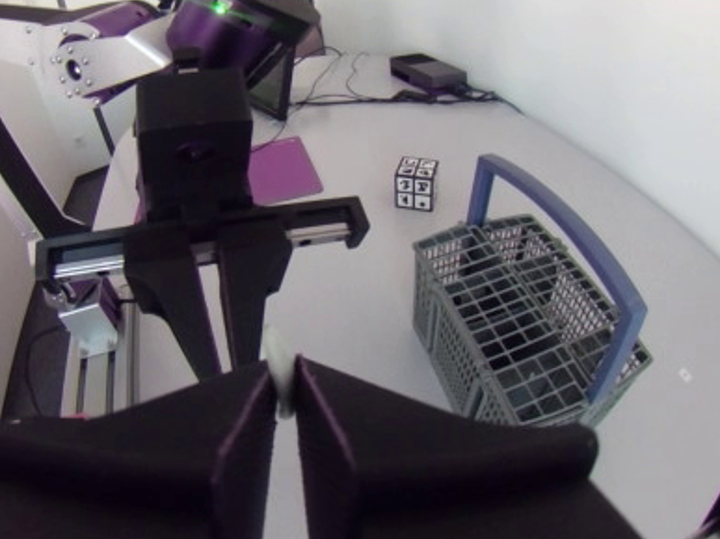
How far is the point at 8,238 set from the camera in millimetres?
1494

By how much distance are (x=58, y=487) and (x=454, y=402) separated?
1.338 ft

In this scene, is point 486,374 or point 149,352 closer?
point 486,374

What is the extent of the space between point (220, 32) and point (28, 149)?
101.48 inches

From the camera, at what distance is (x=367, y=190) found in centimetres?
71.8

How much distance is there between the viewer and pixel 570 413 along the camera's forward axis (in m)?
0.270

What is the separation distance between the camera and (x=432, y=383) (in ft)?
1.434

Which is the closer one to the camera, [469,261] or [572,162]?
[469,261]

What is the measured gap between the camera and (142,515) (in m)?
0.035

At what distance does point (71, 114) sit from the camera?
2.155 metres

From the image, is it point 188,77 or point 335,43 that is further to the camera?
point 335,43

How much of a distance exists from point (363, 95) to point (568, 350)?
3.096ft

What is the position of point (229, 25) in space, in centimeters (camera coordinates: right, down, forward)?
(-5.6, -11.2, 16.3)

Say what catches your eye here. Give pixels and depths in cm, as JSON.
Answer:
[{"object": "small black-and-white cube", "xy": [417, 184], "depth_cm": 63.6}, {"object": "blue handle", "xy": [616, 287], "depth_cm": 23.5}]

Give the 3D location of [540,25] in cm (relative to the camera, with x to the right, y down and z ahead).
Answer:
(42.6, -53.1, 77.0)

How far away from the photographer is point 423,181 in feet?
2.058

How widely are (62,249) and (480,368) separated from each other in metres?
0.291

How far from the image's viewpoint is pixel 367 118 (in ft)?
3.146
